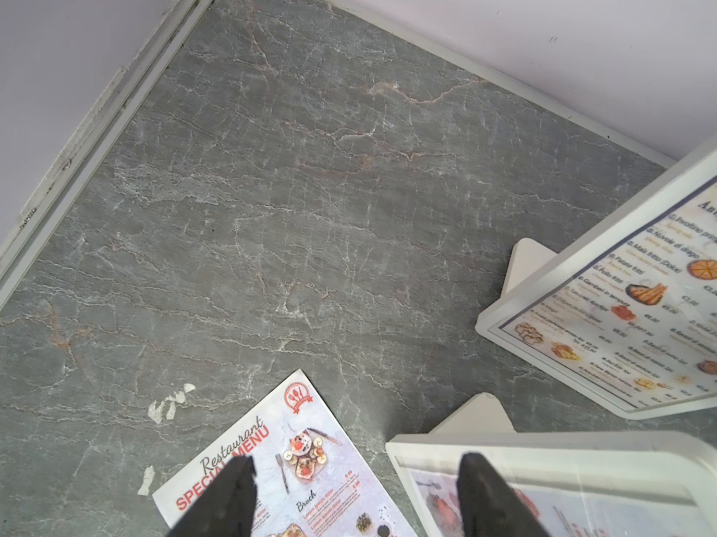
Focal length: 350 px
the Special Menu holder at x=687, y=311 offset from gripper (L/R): 0.213 meters to the right
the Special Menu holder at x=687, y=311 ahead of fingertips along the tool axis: 0.126 meters
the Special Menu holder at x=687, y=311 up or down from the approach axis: down
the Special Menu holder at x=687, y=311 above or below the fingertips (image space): above
